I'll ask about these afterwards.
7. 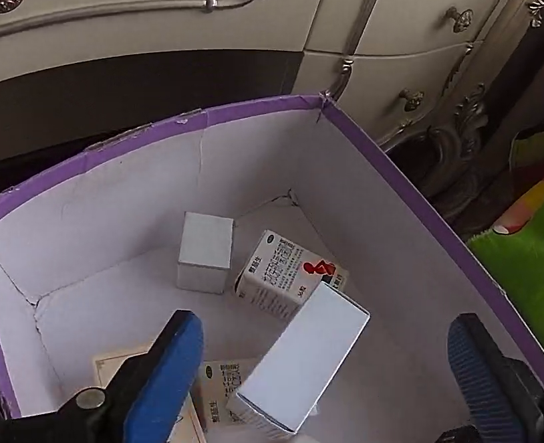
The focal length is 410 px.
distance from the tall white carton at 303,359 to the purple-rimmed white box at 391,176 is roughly 12.4cm
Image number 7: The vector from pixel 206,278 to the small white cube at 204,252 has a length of 2.0cm.
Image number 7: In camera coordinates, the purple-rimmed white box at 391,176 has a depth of 24.9cm.
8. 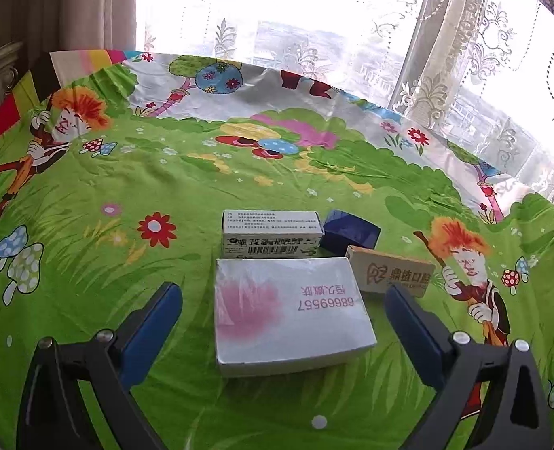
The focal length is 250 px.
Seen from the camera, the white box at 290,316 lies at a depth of 12.8cm.
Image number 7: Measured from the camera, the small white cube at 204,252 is 26.5cm away.
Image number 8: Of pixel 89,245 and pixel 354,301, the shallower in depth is pixel 354,301.
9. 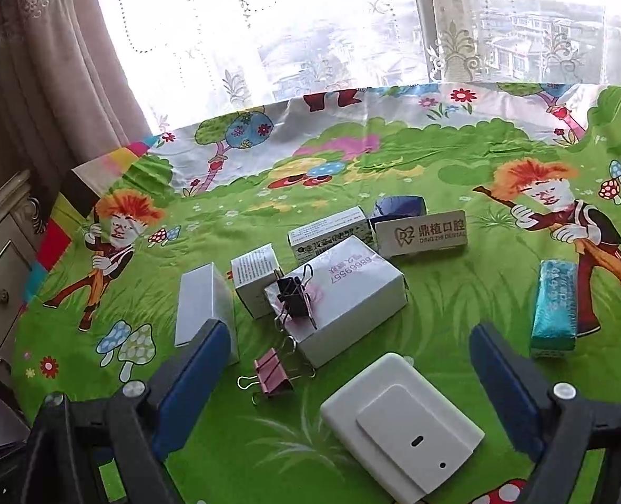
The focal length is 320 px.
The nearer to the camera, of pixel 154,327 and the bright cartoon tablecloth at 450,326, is the bright cartoon tablecloth at 450,326.
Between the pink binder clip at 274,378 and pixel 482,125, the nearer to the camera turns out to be the pink binder clip at 274,378.
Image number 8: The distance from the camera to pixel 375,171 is 32.4cm.
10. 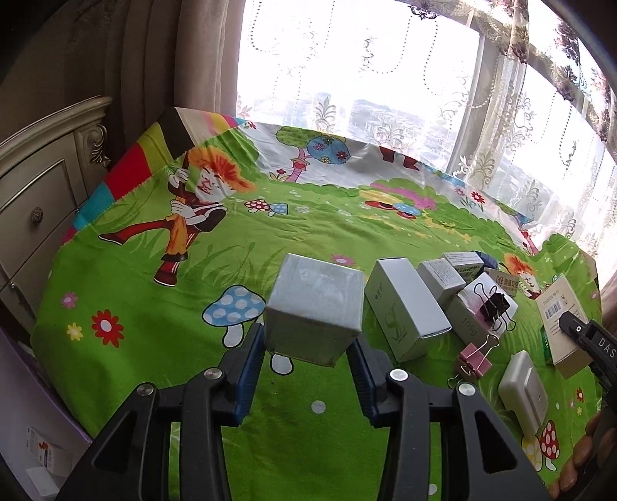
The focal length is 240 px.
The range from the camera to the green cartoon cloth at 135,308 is 16.8cm.
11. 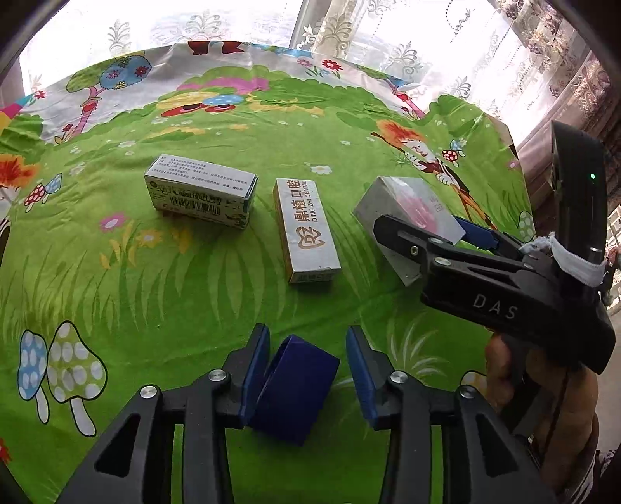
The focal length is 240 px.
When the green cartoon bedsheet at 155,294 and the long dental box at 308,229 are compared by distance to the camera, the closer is the green cartoon bedsheet.
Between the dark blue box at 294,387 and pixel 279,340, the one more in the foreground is the dark blue box at 294,387.
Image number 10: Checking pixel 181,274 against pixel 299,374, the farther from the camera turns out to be pixel 181,274.
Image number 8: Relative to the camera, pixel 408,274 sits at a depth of 17.4cm.
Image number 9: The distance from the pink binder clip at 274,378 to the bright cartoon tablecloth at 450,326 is 12.8cm.
